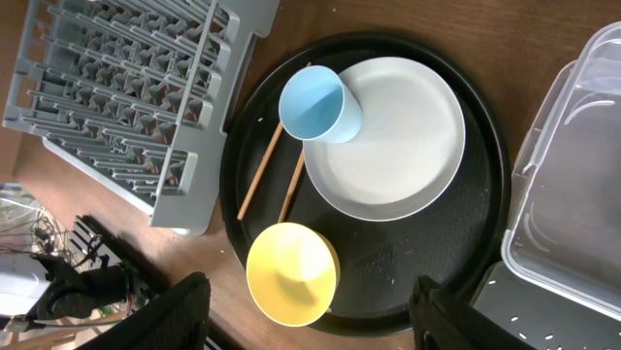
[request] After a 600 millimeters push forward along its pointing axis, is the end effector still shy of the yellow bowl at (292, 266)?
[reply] No
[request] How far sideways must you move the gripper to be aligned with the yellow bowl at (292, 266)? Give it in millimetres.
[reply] Left 22 millimeters
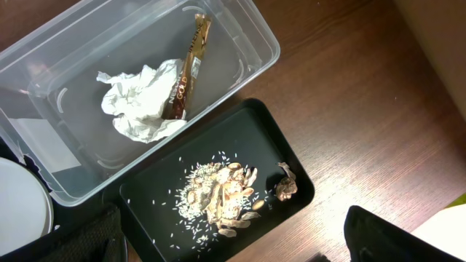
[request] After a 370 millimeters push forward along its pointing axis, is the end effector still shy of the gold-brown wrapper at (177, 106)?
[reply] No
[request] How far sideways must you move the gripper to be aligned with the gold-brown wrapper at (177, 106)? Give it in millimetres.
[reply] Left 77 millimeters
